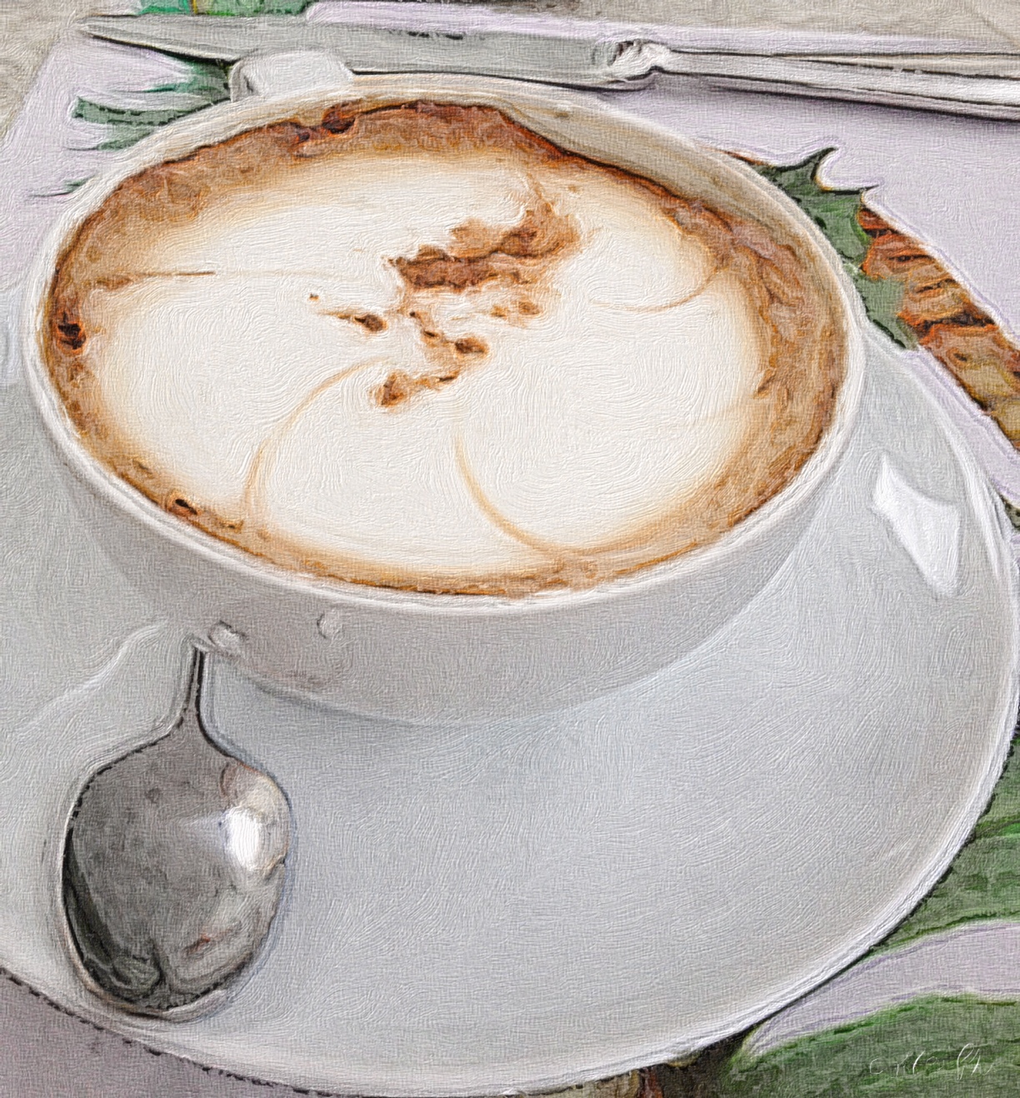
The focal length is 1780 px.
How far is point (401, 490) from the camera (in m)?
0.222
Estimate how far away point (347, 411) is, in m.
0.230
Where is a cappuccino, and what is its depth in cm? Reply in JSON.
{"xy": [438, 355], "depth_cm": 24.0}
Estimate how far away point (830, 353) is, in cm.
23.0
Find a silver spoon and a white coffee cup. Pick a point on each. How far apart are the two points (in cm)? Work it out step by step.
Silver spoon: at (172, 869), depth ≈ 22.0 cm
White coffee cup: at (452, 629), depth ≈ 20.1 cm
Difference in the image plane ≈ 4.6 cm
Depth difference = 22.0 − 20.1 = 1.9 cm
Distance = √(difference in the image plane² + depth difference²) = √(4.6² + 1.9²) = 5.0 cm
